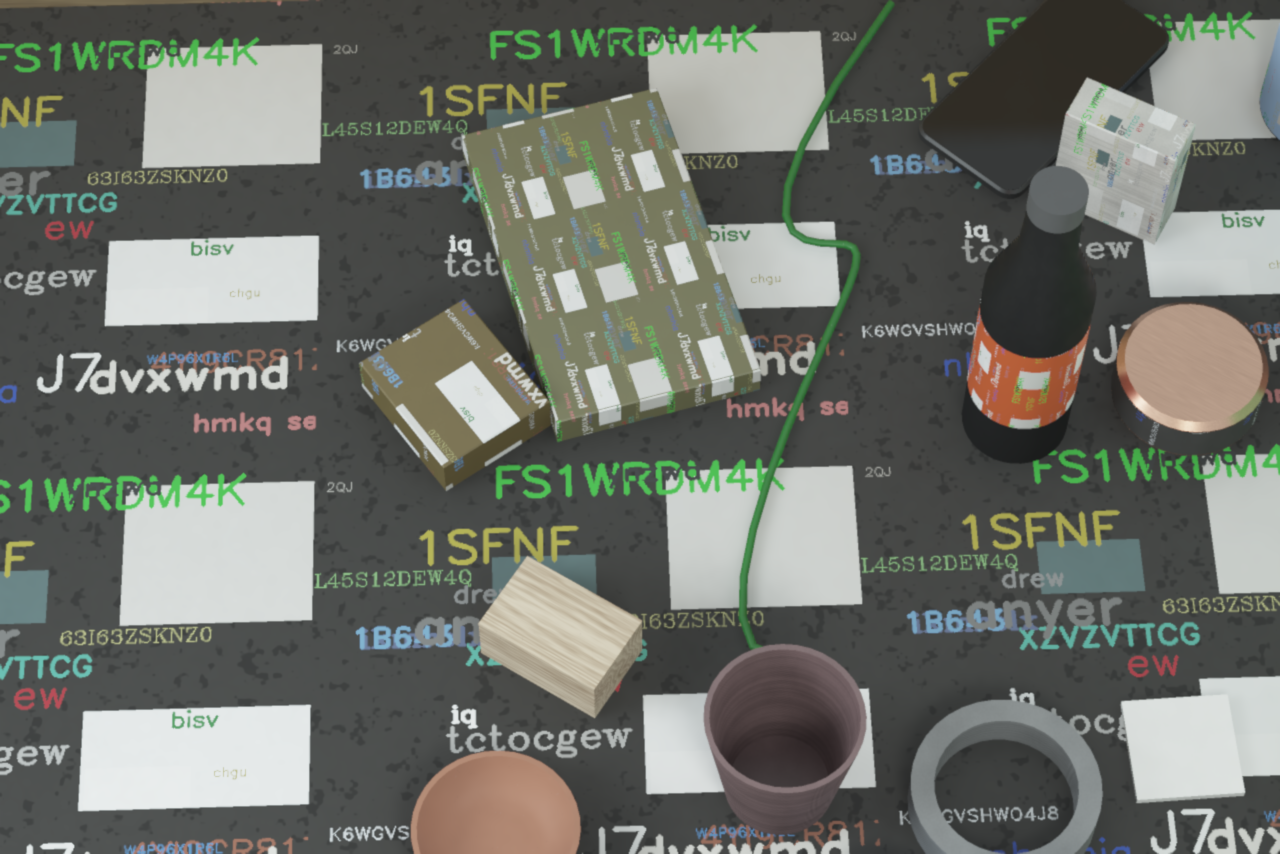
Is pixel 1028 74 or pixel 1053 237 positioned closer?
pixel 1053 237

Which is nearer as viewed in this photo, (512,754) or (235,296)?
(512,754)

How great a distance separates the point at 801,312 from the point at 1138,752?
328mm

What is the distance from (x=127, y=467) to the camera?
6.151 feet

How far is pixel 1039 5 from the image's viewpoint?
6.649 feet

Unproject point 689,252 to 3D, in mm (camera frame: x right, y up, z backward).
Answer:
(28, 100, -1919)

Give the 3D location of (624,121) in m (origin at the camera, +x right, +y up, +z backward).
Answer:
(-0.009, 0.180, -1.965)

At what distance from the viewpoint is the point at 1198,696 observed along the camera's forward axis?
1801mm

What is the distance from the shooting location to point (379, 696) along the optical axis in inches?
71.06

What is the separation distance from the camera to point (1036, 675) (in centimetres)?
181.1

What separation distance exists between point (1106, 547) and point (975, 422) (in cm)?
10.0

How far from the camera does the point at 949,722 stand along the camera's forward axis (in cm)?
177.1

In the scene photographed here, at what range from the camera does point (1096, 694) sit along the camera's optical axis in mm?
1806

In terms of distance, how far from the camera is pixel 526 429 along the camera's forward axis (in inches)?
73.72

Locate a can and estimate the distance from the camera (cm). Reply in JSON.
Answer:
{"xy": [1189, 378], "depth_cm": 186.4}

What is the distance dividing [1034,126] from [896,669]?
36.5cm

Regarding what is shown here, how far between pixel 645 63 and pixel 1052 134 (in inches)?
9.77

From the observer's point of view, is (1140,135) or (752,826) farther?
(1140,135)
